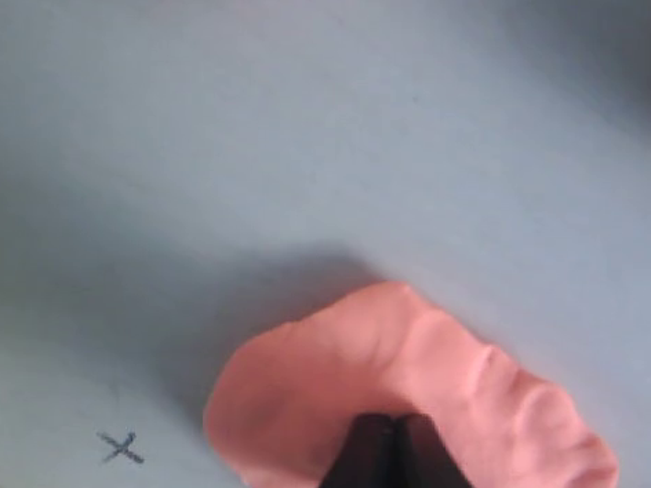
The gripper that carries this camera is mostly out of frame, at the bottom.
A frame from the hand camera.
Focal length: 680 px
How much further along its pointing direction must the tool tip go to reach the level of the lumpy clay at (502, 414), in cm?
It's 1.1 cm.
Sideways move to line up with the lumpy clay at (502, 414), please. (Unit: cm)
That's 2.0 cm to the right.
